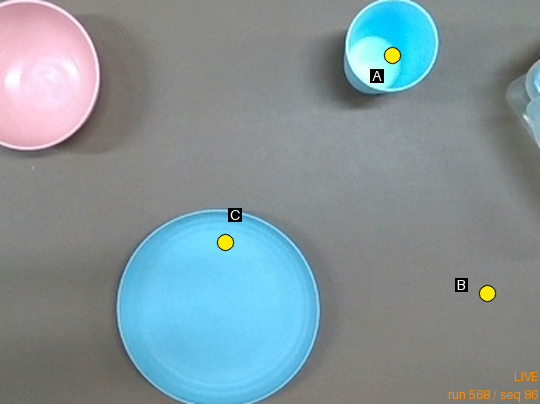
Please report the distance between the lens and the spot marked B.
~0.595 m

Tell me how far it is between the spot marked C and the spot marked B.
~0.265 m

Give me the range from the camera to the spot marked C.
~0.586 m

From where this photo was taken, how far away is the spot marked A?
~0.585 m

